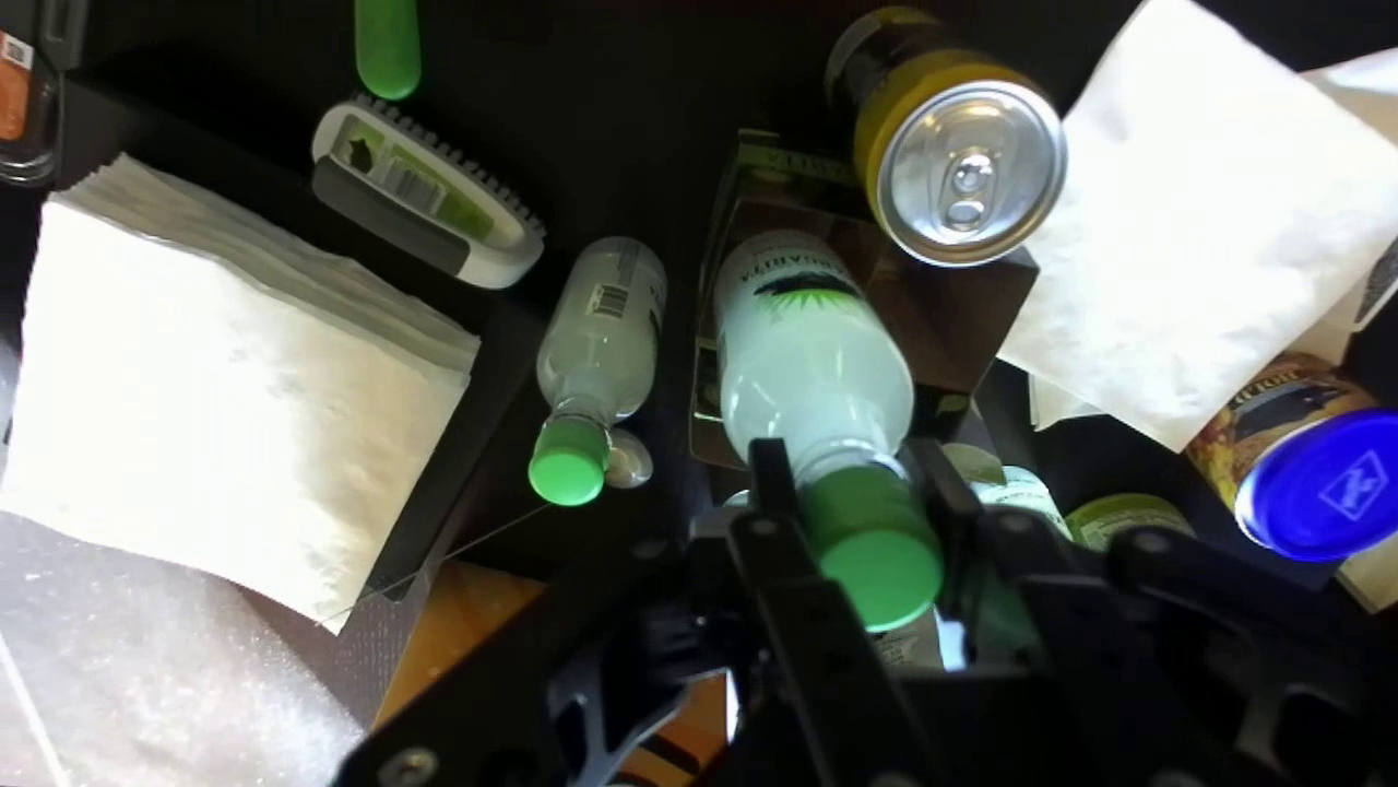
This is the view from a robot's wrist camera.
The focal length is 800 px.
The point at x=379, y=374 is 8.3 centimetres above the work surface.
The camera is 37.8 centimetres above the work surface.
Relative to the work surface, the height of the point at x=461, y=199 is 2.9 centimetres.
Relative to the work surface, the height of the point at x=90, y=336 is 8.6 centimetres.
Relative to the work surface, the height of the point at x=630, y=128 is 0.0 centimetres.
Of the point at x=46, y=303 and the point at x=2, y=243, the point at x=2, y=243 is lower.
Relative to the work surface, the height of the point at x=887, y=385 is 21.3 centimetres.
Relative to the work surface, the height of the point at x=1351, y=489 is 6.3 centimetres.
